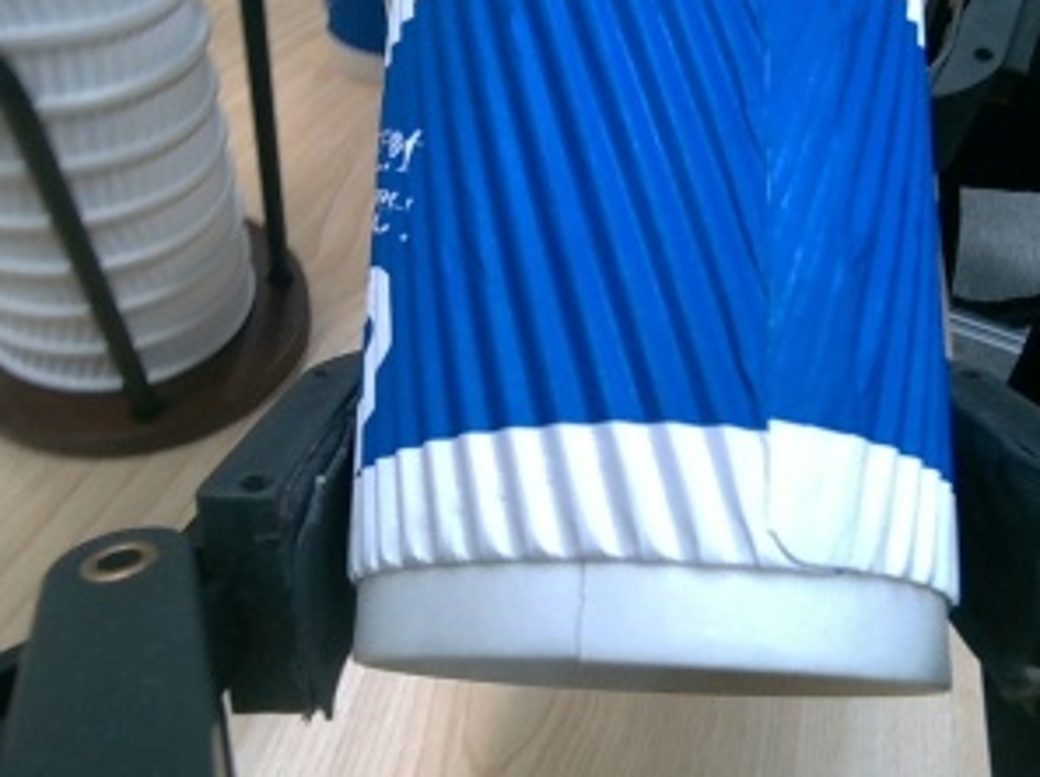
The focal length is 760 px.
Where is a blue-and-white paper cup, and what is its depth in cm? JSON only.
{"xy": [656, 491], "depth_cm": 5.4}
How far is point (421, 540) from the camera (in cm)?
5.9
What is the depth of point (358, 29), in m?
0.357
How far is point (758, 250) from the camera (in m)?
0.059
